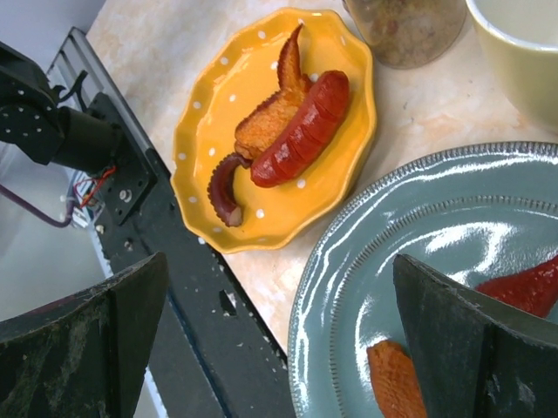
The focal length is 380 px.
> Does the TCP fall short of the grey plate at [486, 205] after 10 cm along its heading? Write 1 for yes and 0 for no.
0
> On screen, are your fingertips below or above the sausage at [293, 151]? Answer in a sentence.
The fingertips appear below the sausage at [293, 151] in the photo.
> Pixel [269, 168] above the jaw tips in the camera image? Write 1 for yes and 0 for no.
1.
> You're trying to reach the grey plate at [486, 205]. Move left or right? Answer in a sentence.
Pretty sure it's right.
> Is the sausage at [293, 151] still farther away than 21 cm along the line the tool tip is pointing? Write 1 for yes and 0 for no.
0
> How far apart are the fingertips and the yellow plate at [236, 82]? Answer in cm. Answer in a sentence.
The gap is 23.3 cm.
